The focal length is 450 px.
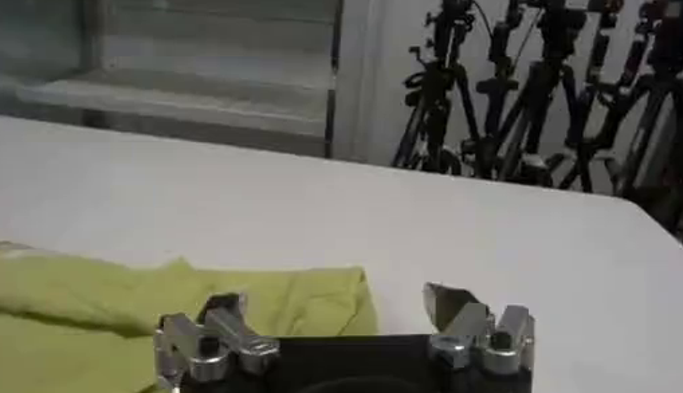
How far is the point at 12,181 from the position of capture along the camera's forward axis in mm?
498

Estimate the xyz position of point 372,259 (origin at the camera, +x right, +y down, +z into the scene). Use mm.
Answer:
(28, 58, 408)

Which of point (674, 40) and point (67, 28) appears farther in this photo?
point (67, 28)

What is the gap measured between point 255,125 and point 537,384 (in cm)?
93.2

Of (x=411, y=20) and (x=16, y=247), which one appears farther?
(x=411, y=20)

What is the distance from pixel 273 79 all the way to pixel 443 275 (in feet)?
3.872

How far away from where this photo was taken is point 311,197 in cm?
52.7

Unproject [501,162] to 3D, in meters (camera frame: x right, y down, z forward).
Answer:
(0.418, -0.087, 1.177)

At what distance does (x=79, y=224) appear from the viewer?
0.422 meters

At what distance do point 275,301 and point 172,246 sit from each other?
0.421ft

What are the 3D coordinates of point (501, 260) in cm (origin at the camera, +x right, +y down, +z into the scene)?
(15.2, 6.1, 42.6)

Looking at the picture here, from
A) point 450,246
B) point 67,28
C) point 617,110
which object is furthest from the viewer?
point 67,28

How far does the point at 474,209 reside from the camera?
53.2 centimetres

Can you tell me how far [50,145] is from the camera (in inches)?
24.25

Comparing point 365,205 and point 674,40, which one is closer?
point 365,205

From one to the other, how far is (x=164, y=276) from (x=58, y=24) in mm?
1406

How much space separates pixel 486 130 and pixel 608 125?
376mm

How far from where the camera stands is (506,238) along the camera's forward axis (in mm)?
472

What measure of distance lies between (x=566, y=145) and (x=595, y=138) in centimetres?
10.5

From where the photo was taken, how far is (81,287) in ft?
1.071

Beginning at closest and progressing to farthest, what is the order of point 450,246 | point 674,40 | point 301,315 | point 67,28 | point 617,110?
point 301,315 < point 450,246 < point 674,40 < point 617,110 < point 67,28

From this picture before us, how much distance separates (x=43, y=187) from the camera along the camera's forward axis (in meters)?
0.493

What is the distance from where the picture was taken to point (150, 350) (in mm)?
275
